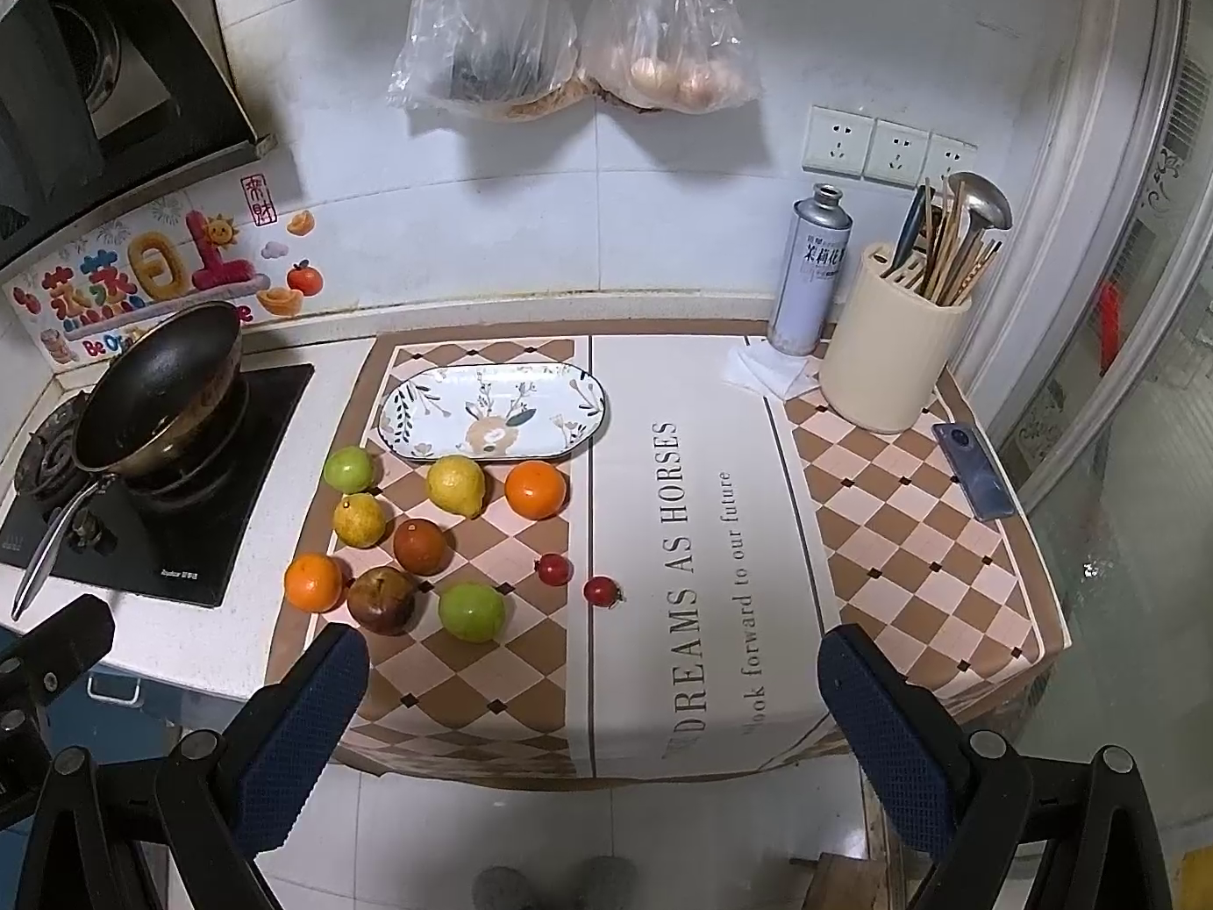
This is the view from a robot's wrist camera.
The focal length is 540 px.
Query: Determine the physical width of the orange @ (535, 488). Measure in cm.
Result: 6.1cm
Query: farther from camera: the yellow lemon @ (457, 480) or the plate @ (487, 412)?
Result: The plate
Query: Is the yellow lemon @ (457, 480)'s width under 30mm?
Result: No
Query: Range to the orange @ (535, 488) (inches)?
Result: 21.3in
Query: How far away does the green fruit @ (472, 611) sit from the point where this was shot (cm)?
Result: 45.8cm
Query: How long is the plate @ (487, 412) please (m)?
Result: 0.275m
